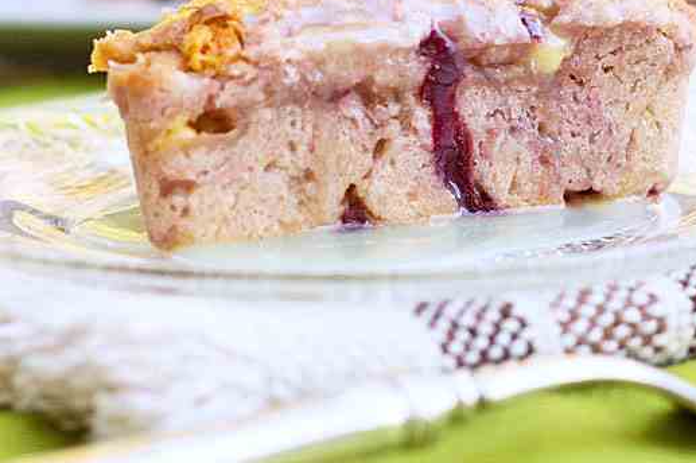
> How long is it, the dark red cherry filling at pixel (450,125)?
Roughly 30 millimetres
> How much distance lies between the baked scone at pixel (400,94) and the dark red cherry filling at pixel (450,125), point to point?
Roughly 11 millimetres
